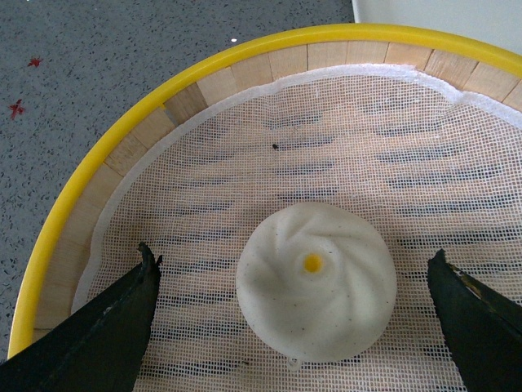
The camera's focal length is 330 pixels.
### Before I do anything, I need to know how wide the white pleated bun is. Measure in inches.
2.1 inches

